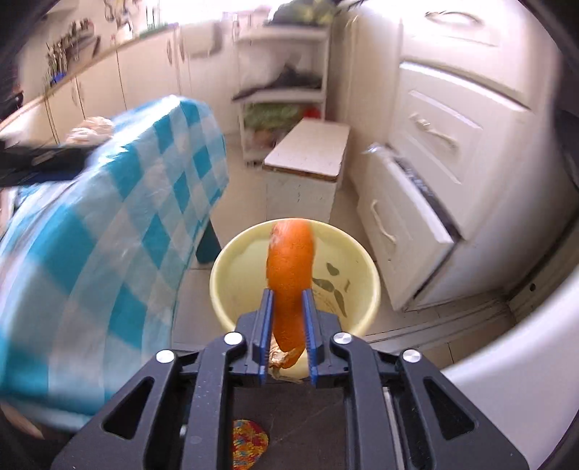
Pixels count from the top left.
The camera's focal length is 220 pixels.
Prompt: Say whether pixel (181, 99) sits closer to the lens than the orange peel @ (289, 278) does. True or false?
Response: false

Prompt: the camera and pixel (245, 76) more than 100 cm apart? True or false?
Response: false

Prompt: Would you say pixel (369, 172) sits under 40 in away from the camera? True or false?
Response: true

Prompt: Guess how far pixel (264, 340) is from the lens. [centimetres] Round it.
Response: Maybe 8 cm.

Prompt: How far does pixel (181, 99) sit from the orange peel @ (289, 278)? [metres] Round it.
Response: It's about 0.37 m.

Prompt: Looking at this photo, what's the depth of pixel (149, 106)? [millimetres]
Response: Maybe 285 mm.

